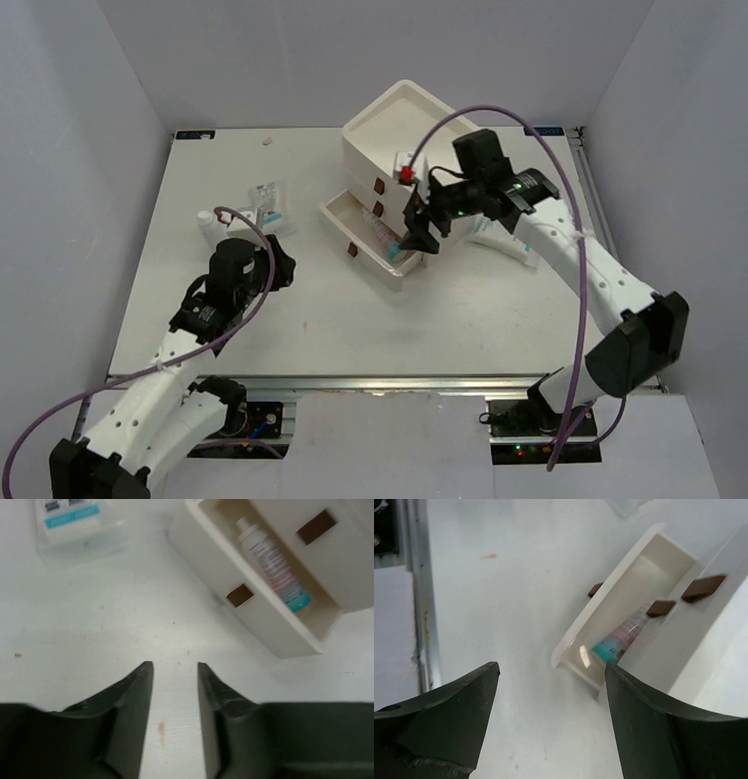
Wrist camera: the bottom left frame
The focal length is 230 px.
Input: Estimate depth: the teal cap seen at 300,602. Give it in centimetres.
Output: 32.4cm
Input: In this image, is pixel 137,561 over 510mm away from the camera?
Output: Nope
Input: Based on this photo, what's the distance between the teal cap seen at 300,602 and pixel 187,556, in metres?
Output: 0.173m
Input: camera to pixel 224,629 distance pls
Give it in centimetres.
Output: 33.8cm
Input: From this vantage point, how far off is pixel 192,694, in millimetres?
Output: 308mm
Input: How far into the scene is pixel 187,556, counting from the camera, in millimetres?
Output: 326mm
